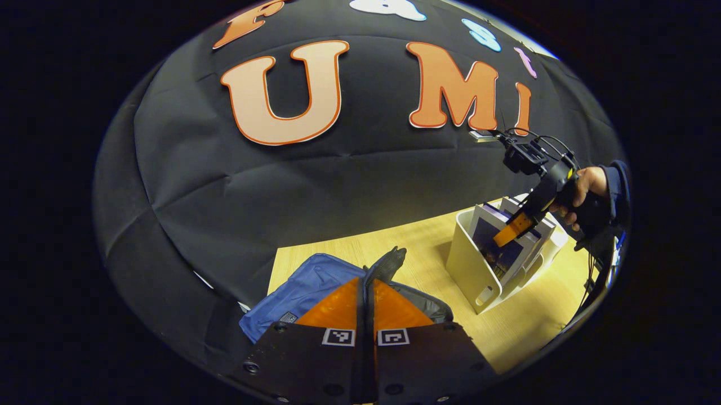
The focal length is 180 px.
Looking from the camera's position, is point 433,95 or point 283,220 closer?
point 433,95

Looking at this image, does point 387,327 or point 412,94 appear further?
point 412,94

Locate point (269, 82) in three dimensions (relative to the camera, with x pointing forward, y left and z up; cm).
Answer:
(28.5, 20.9, 32.8)

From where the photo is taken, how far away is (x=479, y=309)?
280mm

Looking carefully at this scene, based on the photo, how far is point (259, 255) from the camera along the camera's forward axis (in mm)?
574

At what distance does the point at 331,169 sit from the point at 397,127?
215 millimetres

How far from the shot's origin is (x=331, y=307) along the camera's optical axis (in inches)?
3.68

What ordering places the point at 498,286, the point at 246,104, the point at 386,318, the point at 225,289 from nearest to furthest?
the point at 386,318 < the point at 498,286 < the point at 246,104 < the point at 225,289

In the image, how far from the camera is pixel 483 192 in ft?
2.068

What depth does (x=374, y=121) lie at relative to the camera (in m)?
0.398

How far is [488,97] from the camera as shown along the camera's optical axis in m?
0.355

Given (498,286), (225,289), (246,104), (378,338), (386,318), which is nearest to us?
(378,338)

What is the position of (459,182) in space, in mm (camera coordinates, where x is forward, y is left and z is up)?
(571, -363, 95)

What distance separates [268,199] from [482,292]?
2.040 feet

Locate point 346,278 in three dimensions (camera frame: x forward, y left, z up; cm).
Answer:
(36.2, 2.8, -18.1)

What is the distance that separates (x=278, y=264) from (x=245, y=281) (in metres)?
0.214

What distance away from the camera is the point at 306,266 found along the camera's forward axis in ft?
1.255

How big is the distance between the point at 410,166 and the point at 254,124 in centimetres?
45.0

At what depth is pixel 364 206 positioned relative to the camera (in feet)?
1.864

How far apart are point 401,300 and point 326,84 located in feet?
1.479

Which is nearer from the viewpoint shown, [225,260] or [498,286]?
[498,286]

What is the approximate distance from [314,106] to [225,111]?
0.799 ft

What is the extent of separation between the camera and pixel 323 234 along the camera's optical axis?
2.021 ft
